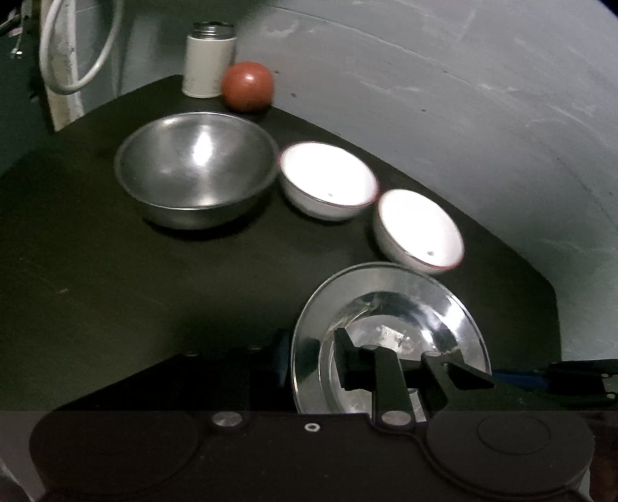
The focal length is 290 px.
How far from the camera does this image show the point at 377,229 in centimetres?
23.6

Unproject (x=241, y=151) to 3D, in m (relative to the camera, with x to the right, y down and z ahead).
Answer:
(-0.062, -0.097, 0.232)

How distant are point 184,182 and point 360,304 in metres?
0.17

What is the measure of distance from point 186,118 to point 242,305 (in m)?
0.17

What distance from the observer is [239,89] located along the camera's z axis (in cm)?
29.6

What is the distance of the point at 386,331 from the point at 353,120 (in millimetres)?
271

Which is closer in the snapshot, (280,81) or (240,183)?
(240,183)

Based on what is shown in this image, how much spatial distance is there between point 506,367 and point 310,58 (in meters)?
0.42

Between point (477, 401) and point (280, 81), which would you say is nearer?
point (477, 401)

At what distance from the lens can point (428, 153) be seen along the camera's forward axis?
325 mm

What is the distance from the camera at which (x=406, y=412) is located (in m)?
0.06

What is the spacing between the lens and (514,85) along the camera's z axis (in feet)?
0.70

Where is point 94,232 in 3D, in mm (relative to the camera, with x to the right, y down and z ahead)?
(-181, -27, 188)

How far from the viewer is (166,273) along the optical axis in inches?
7.53

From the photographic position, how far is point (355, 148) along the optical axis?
0.36 m

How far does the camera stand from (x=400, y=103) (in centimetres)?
29.7

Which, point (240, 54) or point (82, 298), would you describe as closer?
point (82, 298)

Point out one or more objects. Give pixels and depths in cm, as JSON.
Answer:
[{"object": "red ball", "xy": [247, 87], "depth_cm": 29.6}, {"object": "grey wall", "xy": [463, 97], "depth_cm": 25.5}, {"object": "steel bowl", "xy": [197, 170], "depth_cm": 23.2}, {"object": "white can", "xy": [208, 62], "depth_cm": 29.4}, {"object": "steel plate", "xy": [389, 305], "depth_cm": 20.4}, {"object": "black table", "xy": [96, 278], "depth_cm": 17.0}]
